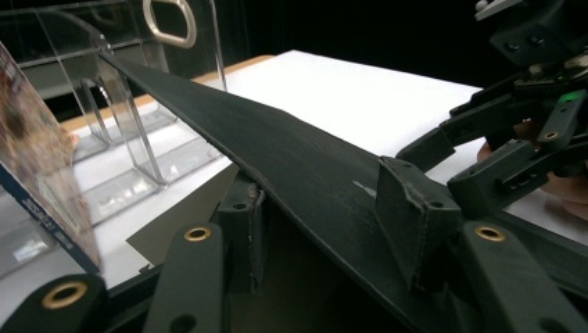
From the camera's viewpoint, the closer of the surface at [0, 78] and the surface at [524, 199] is the surface at [0, 78].
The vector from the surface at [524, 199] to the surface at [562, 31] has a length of 12.9 centimeters.
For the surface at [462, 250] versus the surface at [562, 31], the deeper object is the surface at [562, 31].
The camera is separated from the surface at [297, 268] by 18.9 centimeters.
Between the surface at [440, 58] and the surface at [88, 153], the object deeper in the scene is the surface at [440, 58].
